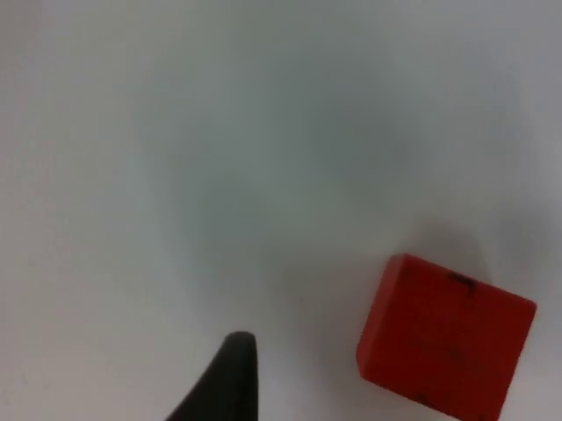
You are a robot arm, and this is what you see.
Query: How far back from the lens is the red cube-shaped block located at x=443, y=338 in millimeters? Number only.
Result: 199
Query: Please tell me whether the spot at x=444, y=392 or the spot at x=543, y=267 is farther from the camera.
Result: spot at x=543, y=267
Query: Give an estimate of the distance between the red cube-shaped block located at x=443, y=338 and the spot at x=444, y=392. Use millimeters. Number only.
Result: 19
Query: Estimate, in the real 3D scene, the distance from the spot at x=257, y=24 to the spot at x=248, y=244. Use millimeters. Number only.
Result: 112
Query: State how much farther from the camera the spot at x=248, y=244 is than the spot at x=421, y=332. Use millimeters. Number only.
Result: 60
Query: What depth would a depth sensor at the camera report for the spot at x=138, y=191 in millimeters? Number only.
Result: 269
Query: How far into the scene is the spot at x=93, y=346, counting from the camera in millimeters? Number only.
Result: 263
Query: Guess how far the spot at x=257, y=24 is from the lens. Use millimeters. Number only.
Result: 271
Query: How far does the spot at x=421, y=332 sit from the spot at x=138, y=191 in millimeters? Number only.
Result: 153
